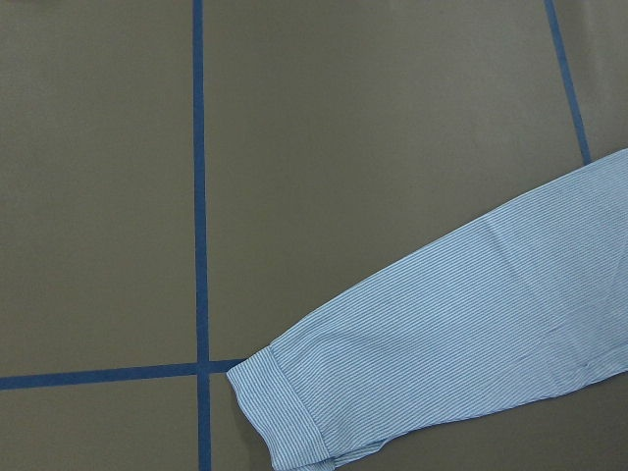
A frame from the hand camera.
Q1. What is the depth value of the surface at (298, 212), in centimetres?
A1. 43.1 centimetres.

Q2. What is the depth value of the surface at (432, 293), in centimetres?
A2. 42.5 centimetres.

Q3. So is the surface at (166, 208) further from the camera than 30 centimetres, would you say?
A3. Yes.

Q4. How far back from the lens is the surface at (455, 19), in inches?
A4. 20.0 inches.

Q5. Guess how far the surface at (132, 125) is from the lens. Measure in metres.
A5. 0.432 metres.

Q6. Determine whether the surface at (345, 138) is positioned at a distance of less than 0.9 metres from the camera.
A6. Yes.

